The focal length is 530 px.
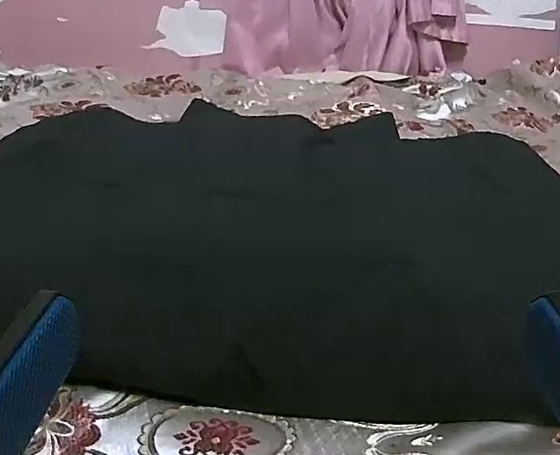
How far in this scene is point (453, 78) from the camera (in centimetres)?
144.2

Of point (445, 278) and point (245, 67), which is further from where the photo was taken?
point (245, 67)

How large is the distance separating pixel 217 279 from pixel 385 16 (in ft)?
4.275

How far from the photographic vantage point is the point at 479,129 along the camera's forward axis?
1117mm

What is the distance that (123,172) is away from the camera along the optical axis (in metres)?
0.442

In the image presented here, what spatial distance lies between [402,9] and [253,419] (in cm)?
137.7

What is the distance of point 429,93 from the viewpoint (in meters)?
1.346

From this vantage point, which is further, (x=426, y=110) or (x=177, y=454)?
(x=426, y=110)

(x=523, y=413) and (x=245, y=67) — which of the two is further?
(x=245, y=67)

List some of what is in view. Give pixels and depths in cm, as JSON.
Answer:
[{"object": "black garment", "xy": [267, 253], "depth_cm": 36.2}]

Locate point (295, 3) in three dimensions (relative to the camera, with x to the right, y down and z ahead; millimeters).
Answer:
(43, -640, 1441)

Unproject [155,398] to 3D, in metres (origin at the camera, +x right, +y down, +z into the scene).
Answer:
(-0.080, 0.113, 0.331)

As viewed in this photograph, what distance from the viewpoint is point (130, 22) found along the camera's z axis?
153.5 centimetres

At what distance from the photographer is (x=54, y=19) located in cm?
153.9

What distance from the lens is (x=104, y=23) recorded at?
5.051 feet

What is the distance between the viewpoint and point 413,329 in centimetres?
31.2

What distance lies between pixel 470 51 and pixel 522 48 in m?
0.181

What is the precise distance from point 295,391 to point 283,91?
1.011 metres
